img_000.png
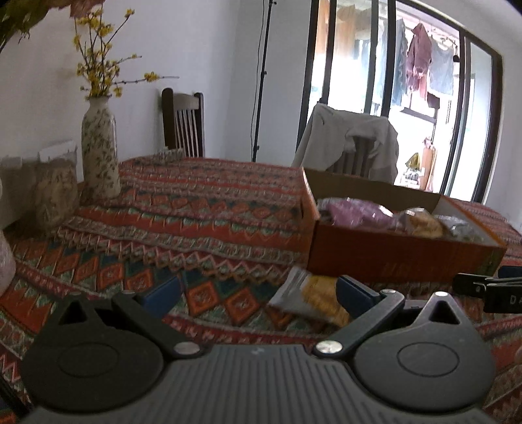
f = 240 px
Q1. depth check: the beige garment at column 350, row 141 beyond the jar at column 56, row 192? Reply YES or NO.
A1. YES

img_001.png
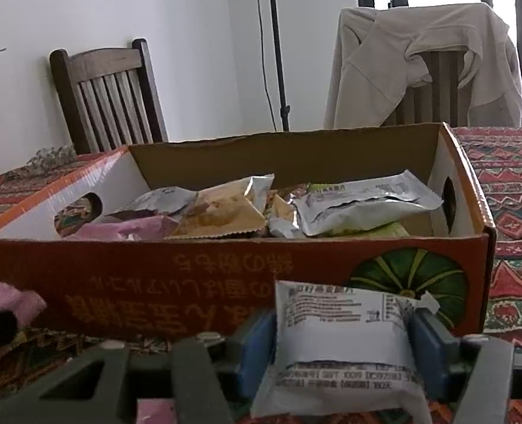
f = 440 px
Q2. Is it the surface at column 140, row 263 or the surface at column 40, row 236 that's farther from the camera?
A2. surface at column 40, row 236

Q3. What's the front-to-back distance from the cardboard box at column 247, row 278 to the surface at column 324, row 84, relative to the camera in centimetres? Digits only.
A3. 167.5

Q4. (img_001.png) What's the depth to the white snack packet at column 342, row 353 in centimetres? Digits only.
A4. 11.5

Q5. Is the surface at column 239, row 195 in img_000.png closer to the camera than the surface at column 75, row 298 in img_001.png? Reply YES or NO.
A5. NO

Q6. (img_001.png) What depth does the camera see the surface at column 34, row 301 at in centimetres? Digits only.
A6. 22.4

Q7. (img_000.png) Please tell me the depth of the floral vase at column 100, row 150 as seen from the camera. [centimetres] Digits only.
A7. 34.8

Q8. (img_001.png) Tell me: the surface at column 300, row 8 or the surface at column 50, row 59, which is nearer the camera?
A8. surface at column 50, row 59

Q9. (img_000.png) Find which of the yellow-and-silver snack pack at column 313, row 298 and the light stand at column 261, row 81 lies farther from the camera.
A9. light stand

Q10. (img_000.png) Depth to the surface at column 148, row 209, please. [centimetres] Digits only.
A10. 36.8

